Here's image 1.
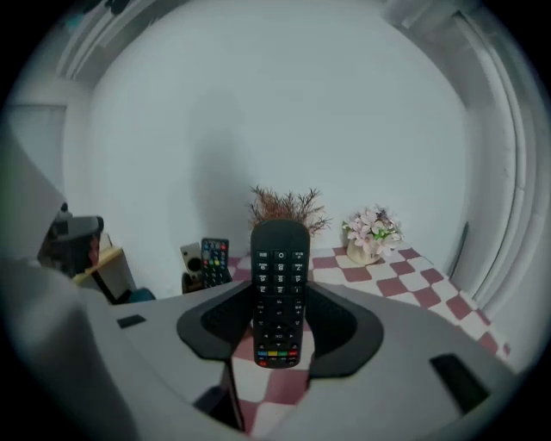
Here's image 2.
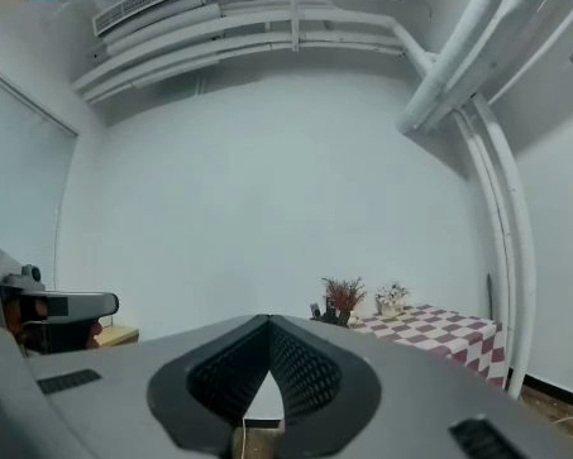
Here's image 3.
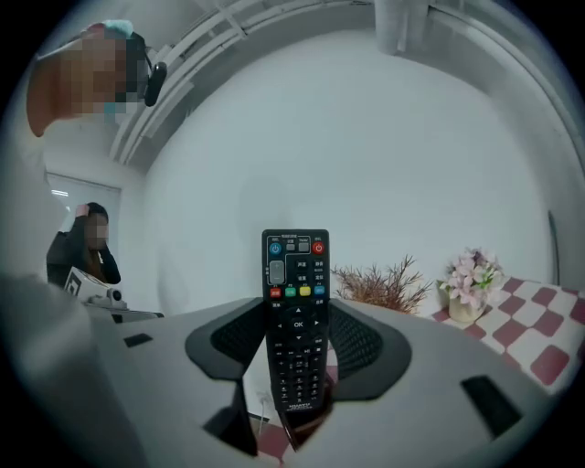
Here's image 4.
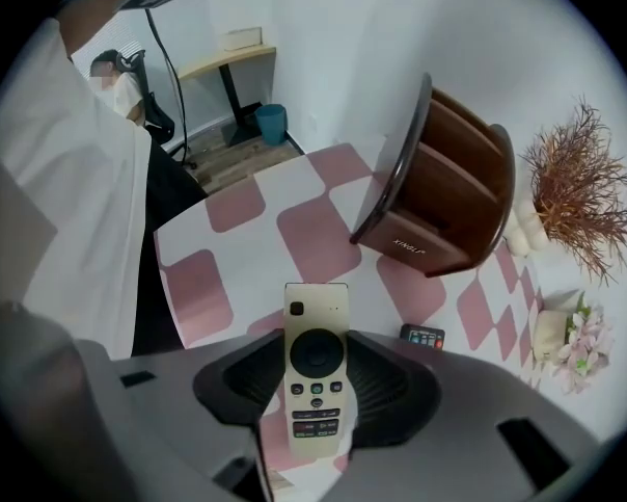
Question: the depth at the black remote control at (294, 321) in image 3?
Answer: 9.0 cm

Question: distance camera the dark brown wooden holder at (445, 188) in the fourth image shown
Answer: 10.3 cm

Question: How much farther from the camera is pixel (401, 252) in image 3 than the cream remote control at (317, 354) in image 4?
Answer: 26.4 cm

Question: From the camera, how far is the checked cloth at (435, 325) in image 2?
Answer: 71.4 cm

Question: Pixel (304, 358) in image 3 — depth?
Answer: 8.7 cm

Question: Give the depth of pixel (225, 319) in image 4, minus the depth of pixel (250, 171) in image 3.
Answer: -42.3 cm

